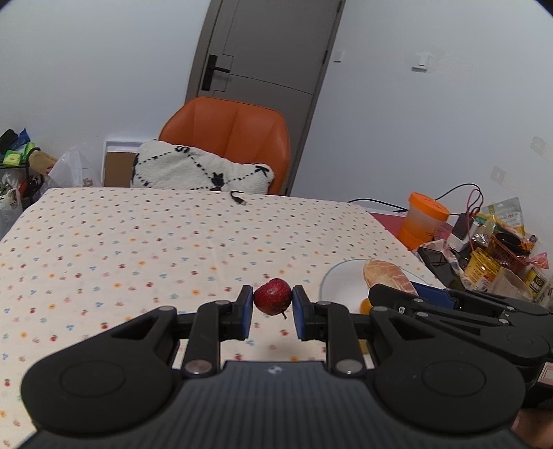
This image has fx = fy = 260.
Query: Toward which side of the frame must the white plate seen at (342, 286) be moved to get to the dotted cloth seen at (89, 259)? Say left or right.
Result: left
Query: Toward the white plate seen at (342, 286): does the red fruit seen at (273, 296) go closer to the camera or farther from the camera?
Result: farther
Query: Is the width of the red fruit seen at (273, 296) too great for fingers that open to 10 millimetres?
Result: yes
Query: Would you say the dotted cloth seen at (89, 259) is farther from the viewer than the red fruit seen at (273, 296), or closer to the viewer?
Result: farther
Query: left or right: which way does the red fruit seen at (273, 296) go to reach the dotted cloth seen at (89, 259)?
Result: left
